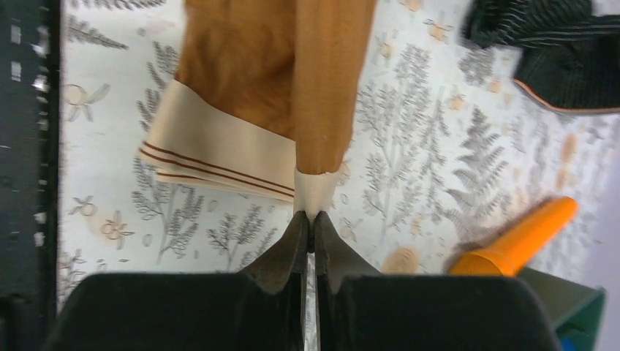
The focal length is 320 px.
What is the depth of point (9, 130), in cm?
12.7
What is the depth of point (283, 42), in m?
0.174
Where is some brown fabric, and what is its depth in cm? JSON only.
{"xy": [272, 53], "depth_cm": 17.3}
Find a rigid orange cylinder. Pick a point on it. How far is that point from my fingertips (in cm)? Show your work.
Where the fingertips would meet: at (311, 218), depth ≈ 14.9 cm
Rigid orange cylinder: at (498, 259), depth ≈ 29.1 cm
Ahead = object depth − fingertip depth = 29.1 − 14.9 = 14.2 cm
Right of the fingertips ≈ 17.3 cm
Down from the fingertips ≈ 5.7 cm
Straight-line distance = √(ahead² + right² + down²) = √(14.2² + 17.3² + 5.7²) = 23.1 cm
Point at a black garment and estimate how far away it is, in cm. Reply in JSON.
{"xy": [566, 73], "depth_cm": 33.4}
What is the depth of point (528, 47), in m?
0.286
